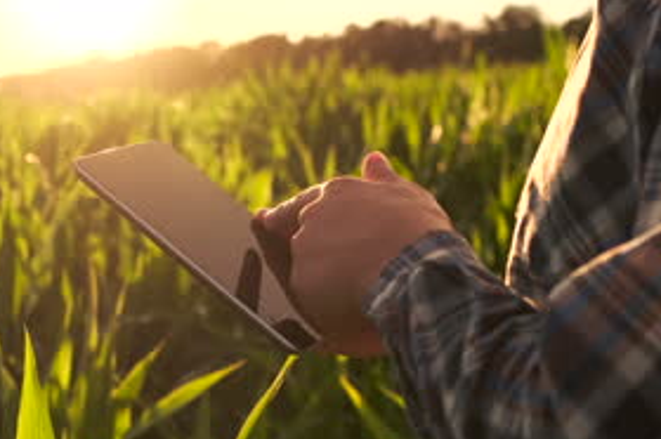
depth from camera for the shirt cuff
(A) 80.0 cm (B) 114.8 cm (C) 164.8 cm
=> B
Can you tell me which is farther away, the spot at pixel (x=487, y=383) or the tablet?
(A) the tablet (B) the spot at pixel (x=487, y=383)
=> A
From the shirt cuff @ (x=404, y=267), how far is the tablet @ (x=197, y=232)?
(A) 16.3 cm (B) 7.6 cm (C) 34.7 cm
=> C
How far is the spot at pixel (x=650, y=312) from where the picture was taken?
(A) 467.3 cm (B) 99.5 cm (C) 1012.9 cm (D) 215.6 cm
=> B
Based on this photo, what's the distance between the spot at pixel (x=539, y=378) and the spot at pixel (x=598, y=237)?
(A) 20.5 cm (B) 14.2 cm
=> B
